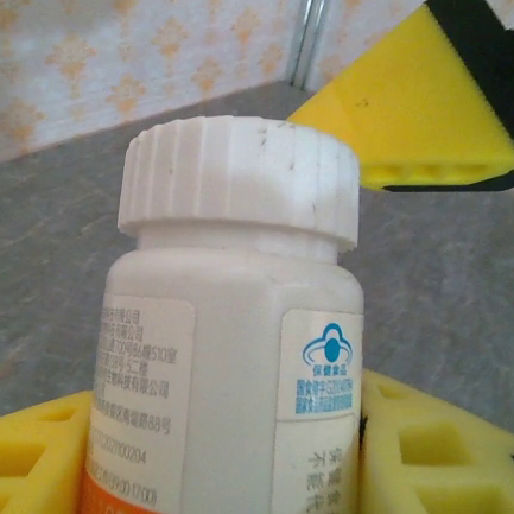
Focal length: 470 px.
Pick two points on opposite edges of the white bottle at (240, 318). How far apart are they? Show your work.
Physical size ≈ 4.0 cm
Edge pixels: (103, 312), (361, 324)
Size in pixels = √((361 - 103)² + (324 - 312)²) = 258 px
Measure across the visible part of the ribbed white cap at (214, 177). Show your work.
Physical size ≈ 3.8 cm
Edge pixels: (125, 172), (357, 187)
Size in pixels = √((357 - 125)² + (187 - 172)²) = 232 px
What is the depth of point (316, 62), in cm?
79.3
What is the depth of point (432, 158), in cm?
13.0
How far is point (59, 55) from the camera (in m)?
0.511
